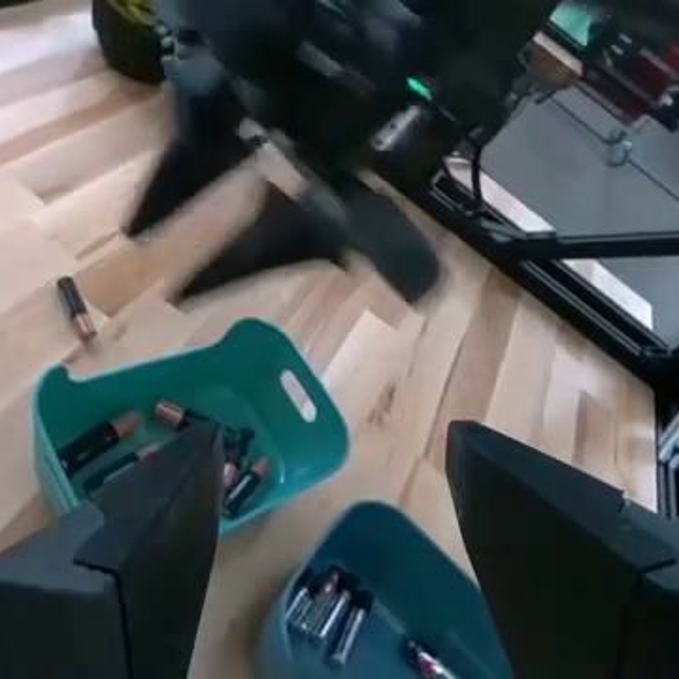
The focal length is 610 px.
(1) Are the gripper fingertips closer than 10 cm to the teal tray at (x=244, y=380)?
Solution: No
